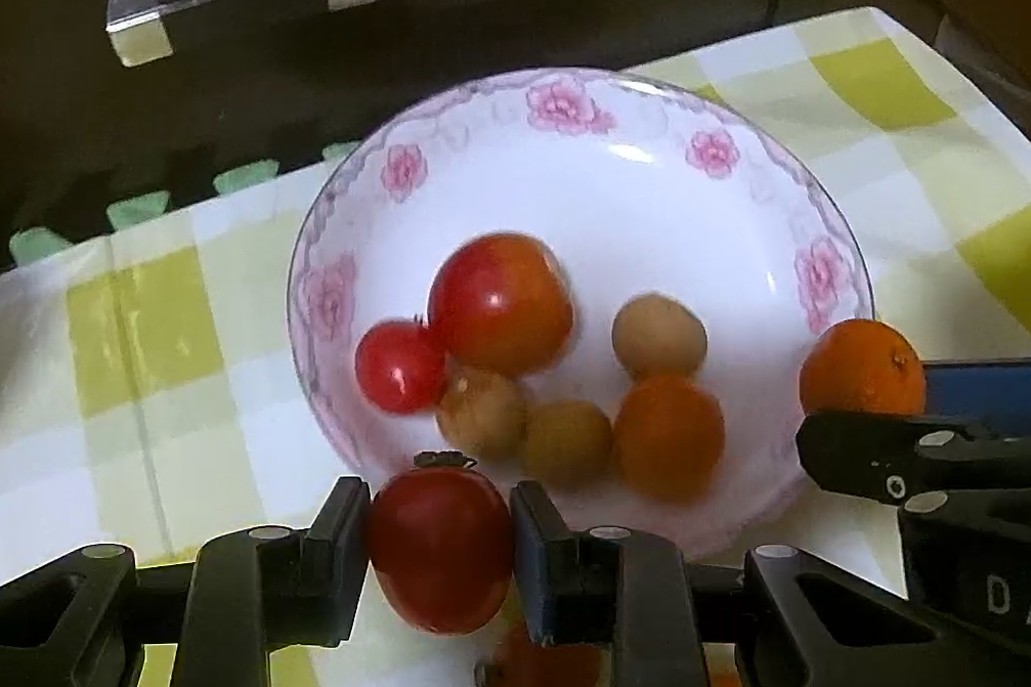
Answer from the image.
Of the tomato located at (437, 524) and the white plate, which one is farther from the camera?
white plate
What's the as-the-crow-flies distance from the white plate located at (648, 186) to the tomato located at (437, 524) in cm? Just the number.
17.7
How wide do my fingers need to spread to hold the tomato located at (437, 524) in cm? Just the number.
3.0
